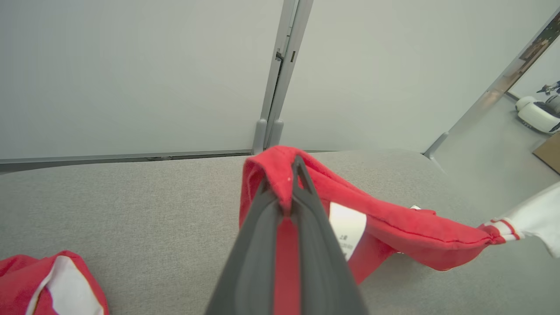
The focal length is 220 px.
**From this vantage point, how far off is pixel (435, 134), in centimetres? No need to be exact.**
Looks like 113 centimetres.

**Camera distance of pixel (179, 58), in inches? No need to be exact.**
Depth: 23 inches.

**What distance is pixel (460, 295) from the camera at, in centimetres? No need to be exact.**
36 centimetres or so.

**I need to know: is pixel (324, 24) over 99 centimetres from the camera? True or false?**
false

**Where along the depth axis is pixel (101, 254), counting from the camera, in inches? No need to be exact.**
The camera is 11 inches from pixel (101, 254).

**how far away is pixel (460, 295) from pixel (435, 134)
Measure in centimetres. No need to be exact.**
Around 98 centimetres, point to point.

